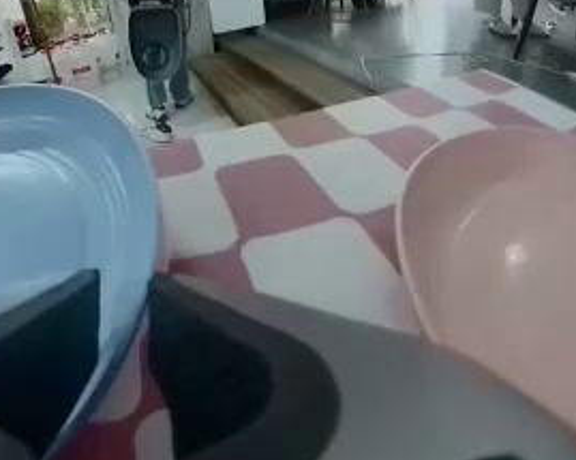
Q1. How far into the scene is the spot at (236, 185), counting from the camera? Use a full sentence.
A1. Looking through the camera, the spot at (236, 185) is about 0.254m away.

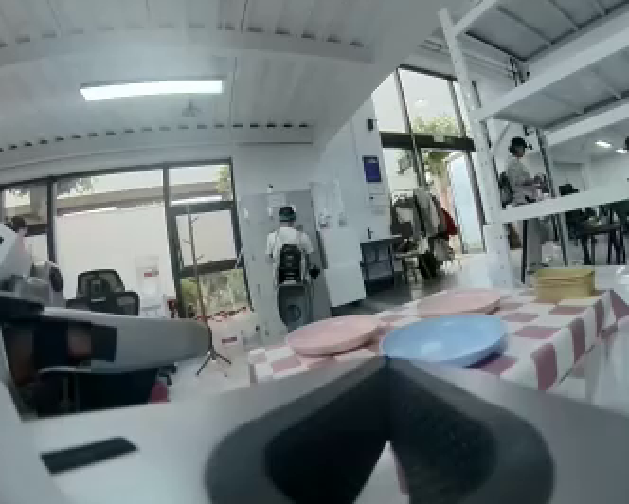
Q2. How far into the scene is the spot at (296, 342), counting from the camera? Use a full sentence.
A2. Looking through the camera, the spot at (296, 342) is about 0.759m away.

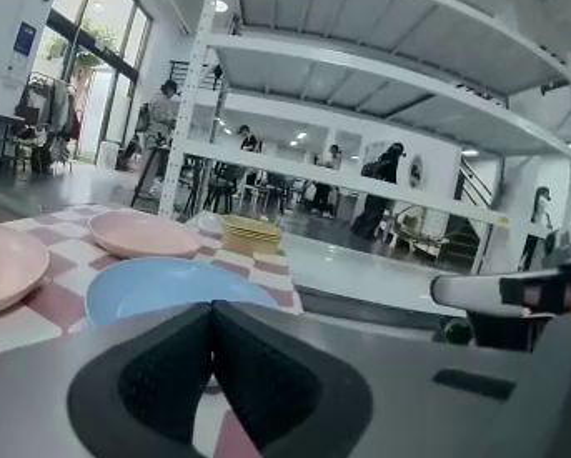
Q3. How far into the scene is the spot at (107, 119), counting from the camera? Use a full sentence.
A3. Looking through the camera, the spot at (107, 119) is about 4.410m away.

